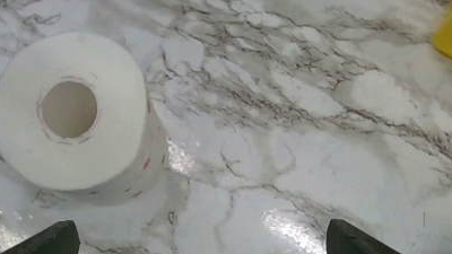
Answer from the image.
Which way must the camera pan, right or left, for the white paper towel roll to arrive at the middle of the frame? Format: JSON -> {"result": "left"}
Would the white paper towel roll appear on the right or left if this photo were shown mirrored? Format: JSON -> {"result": "right"}
